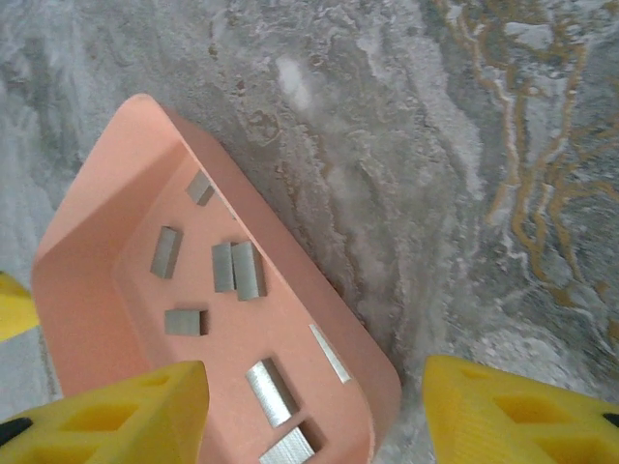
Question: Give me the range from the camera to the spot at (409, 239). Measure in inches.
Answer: Somewhere near 5.6 inches.

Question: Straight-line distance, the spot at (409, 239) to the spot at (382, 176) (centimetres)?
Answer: I'd say 2.8 centimetres.

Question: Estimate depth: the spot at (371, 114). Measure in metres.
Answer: 0.156 metres, roughly.

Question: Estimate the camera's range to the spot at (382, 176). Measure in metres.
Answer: Close to 0.151 metres.

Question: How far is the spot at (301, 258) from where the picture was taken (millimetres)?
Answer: About 151 millimetres from the camera.

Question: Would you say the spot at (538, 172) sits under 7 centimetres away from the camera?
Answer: Nope

